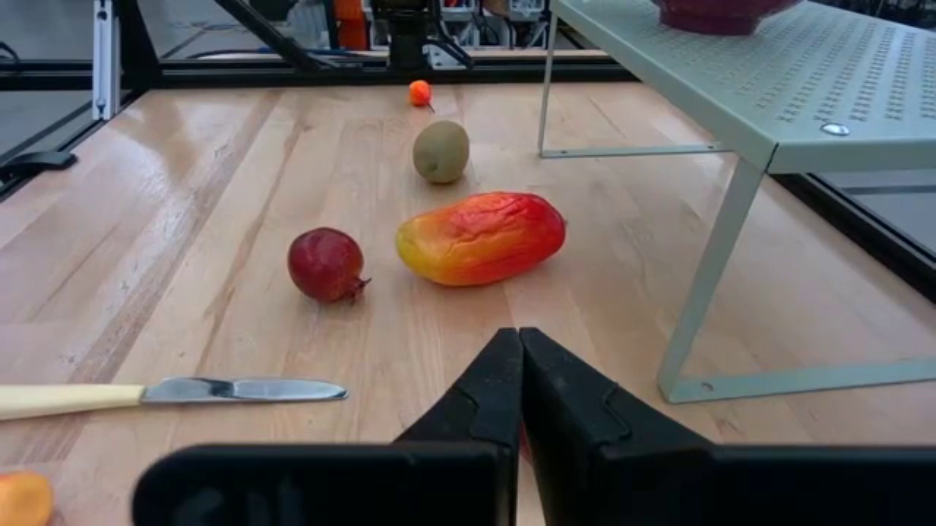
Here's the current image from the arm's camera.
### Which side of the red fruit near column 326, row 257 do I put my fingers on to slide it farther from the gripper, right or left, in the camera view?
Right

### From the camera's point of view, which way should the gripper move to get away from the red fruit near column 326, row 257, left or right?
Right

